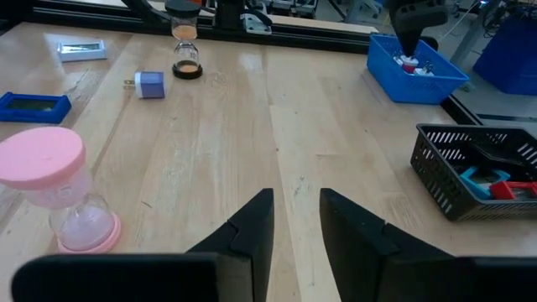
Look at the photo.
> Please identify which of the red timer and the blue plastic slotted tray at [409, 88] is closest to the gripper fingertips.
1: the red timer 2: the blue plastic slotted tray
1
